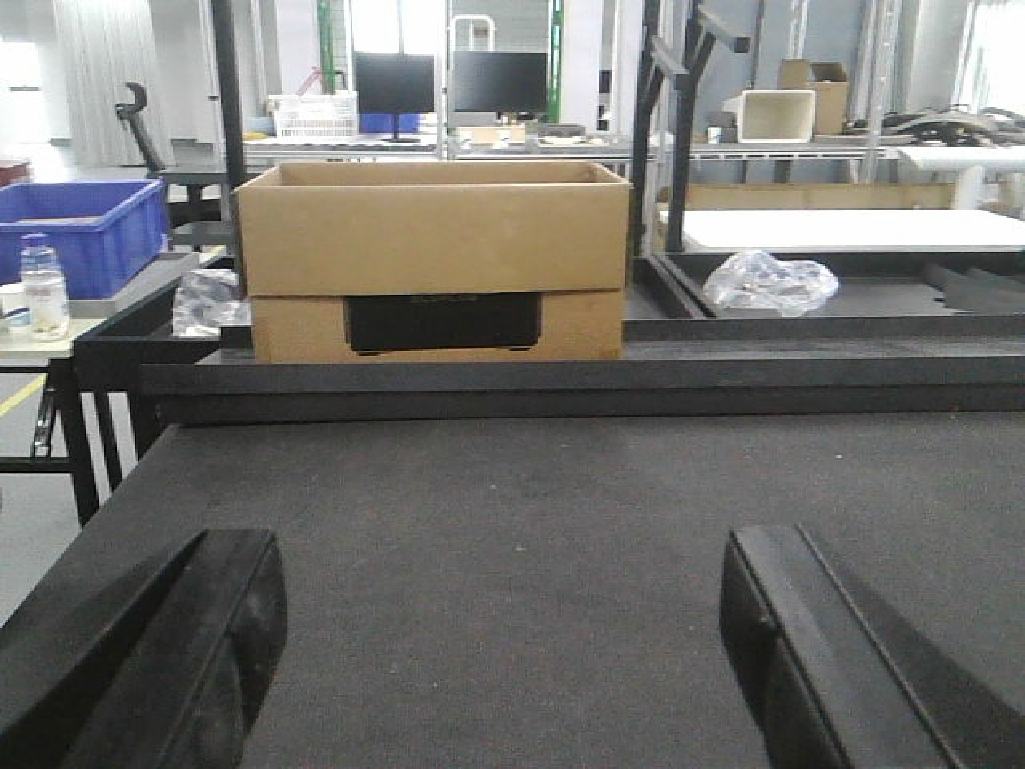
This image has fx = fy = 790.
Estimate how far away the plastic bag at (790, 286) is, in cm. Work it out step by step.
True size ≈ 25.2 cm
Edges: (712, 274), (835, 293)
Size in pixels = √((835 − 712)² + (293 − 274)²) = 124 px
Depth = focal length × true size / size in pixels = 790 × 25.2 / 124 = 160.5 cm
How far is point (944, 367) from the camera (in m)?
0.966
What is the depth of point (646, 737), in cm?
52.1
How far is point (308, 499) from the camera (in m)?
0.799
